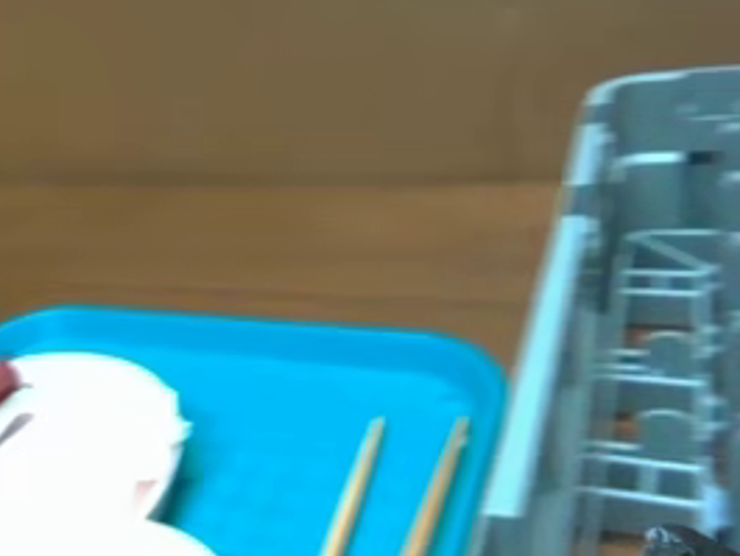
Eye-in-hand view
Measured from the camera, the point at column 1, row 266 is sixty-three centimetres away.
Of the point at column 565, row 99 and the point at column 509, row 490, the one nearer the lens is the point at column 509, row 490.
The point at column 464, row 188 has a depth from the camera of sixty-four centimetres.
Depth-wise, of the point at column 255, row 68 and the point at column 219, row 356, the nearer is the point at column 219, row 356.
